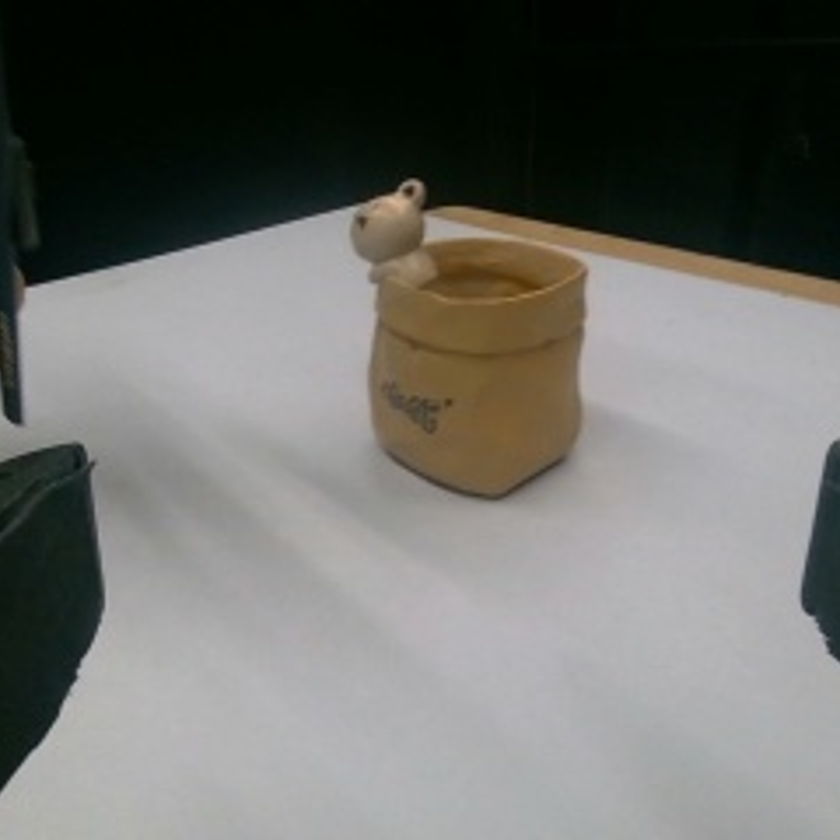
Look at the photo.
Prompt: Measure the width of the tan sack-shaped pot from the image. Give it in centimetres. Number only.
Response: 7.5

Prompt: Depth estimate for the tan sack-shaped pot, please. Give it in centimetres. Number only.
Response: 25.5

